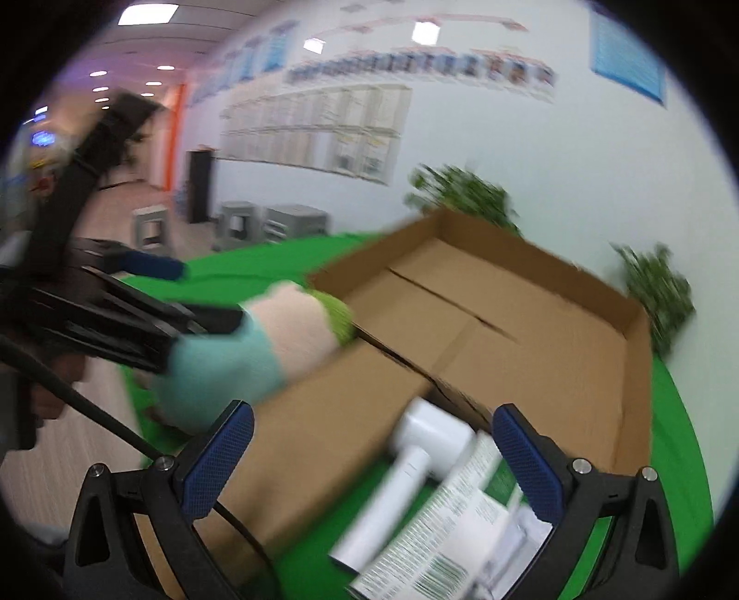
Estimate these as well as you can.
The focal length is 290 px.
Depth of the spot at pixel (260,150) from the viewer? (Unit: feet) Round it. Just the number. 7
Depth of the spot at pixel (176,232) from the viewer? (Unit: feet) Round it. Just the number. 9
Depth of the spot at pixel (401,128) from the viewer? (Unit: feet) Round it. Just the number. 4
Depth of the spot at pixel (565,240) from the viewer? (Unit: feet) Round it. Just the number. 3
